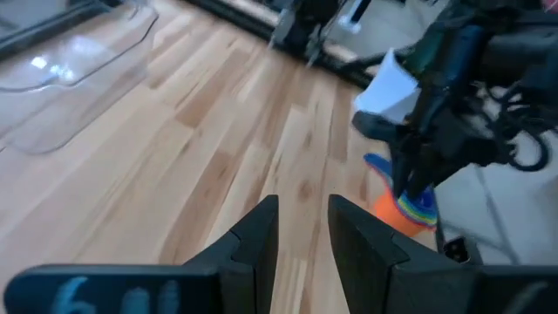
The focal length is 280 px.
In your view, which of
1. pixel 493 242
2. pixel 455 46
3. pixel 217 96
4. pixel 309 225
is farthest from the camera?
pixel 493 242

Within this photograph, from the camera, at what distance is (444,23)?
0.312m

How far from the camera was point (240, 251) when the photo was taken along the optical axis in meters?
0.063

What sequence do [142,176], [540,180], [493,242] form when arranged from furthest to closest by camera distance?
[540,180], [493,242], [142,176]

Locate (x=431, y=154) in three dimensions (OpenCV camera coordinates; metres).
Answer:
(0.180, -0.006, 0.337)

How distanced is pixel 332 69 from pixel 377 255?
71.9 cm

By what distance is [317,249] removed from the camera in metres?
0.394

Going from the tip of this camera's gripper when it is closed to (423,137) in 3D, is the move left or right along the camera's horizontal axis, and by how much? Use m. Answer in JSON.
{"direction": "right", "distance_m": 0.152}

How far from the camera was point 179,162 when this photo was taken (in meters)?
0.398

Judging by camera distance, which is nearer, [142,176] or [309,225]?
[142,176]

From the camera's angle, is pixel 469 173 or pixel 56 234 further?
pixel 469 173

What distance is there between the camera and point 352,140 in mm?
584

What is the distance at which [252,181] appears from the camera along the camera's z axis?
42.5 centimetres

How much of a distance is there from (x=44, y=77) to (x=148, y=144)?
18.2 centimetres

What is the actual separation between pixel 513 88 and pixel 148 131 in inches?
17.10

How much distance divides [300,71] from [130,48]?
0.365 meters

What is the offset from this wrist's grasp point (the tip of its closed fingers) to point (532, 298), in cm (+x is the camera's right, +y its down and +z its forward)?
(2.3, -0.1, -7.3)

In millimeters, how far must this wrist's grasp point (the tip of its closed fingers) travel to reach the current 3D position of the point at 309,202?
335

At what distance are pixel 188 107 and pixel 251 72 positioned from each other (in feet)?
0.618

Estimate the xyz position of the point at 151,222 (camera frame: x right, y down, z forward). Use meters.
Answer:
(-0.153, 0.075, 0.333)

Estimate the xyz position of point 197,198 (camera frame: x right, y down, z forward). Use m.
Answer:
(-0.110, 0.052, 0.374)

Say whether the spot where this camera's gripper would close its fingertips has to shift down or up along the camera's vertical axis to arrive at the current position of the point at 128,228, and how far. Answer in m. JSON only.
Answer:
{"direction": "down", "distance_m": 0.060}

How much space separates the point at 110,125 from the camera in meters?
0.395

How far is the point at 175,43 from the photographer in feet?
1.872

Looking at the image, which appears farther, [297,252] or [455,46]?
[297,252]

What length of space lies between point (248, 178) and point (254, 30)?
0.452 m

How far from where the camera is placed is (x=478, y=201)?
7.536 feet
